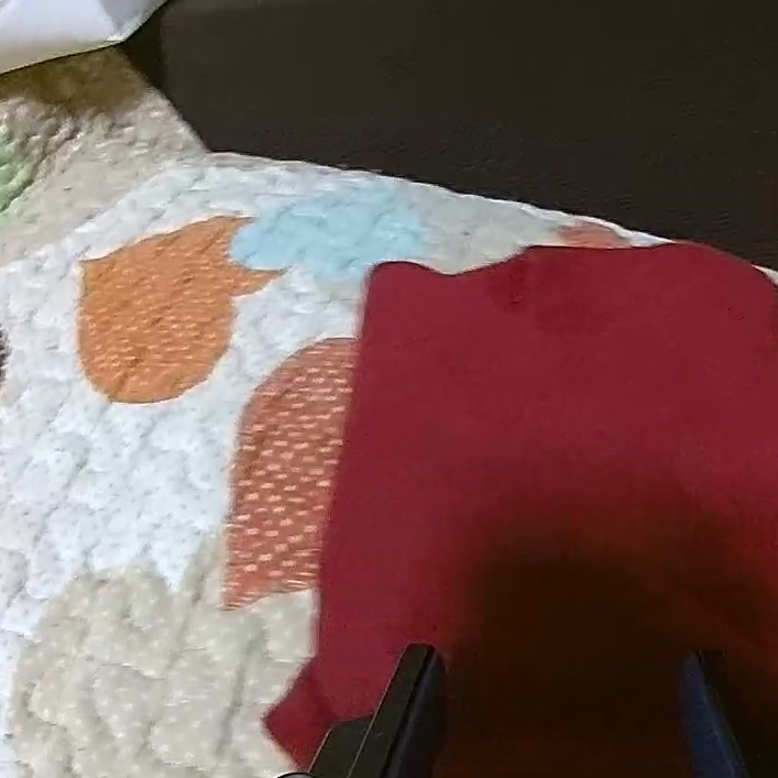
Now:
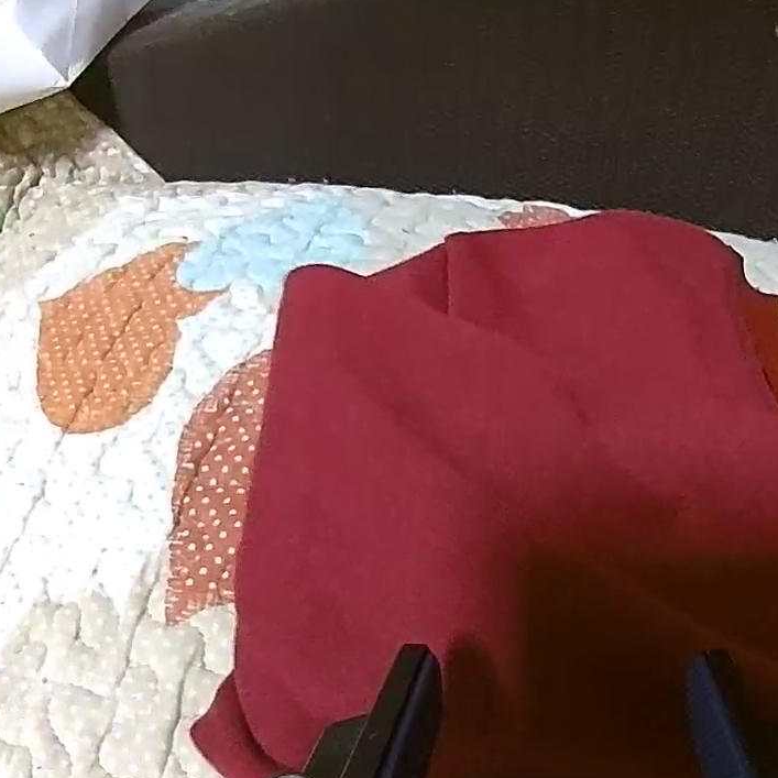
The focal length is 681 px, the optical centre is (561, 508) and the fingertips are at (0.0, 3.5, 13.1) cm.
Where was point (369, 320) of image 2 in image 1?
[452, 323]
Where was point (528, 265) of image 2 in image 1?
[601, 286]
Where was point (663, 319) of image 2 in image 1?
[723, 353]
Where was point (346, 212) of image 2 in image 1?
[402, 206]
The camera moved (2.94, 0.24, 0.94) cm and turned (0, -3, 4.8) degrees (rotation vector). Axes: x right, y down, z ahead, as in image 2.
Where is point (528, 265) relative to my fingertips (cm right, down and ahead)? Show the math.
Same point in image 1: (601, 286)
Lens distortion: small
Without the rotation = (601, 286) rotated by (0, 3, -4.8) degrees = (618, 281)
Shift in x = 618 - 528 = 90 px
Pixels from centre = 618 - 561 = 57 px
Depth = (focal length * move right - pixels from centre * move ahead) / shift = (681 * 2.94 - 57 * 0.94) / 90 = (2002.14 - 53.58) / 90 = 1948.56 / 90 = 21.7 cm
Right of the camera: about -1.1 cm
Down from the camera: about -8.1 cm
From the fingertips = (right, down, depth) - fingertips = (-1.1, -8.1, 21.7) - (0.0, 3.5, 13.1) = (-1.1, -11.6, 8.6) cm
Is that point where the fingertips would close? no
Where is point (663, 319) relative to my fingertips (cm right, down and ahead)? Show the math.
Same point in image 1: (723, 353)
Lens distortion: small
Without the rotation = (723, 353) rotated by (0, 3, -4.8) degrees = (747, 336)
Shift in x = 747 - 663 = 84 px
Pixels from centre = 747 - 561 = 186 px
Depth = (focal length * move right - pixels from centre * move ahead) / shift = (681 * 2.94 - 186 * 0.94) / 84 = (2002.14 - 174.84) / 84 = 1827.3 / 84 = 21.8 cm
Right of the camera: about 3.4 cm
Down from the camera: about -6.2 cm
From the fingertips = (right, down, depth) - fingertips = (3.4, -6.2, 21.8) - (0.0, 3.5, 13.1) = (3.4, -9.7, 8.7) cm
Is that point where the fingertips would close? no
